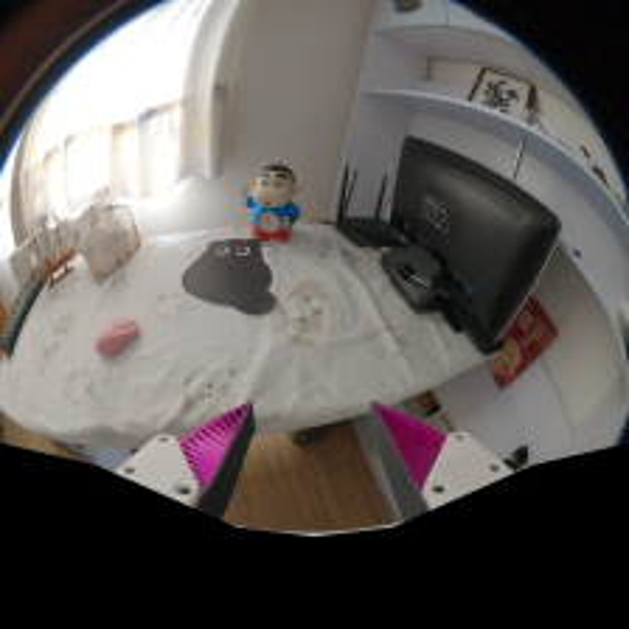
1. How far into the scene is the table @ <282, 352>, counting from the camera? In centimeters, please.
43.6 centimeters.
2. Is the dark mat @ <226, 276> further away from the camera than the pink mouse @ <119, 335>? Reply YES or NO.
YES.
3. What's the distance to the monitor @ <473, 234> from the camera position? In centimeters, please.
42.7 centimeters.
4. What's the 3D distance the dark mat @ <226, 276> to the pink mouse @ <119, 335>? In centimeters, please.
28.5 centimeters.
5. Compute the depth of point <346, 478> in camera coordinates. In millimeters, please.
981 millimeters.
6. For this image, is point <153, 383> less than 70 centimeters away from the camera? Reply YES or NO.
YES.
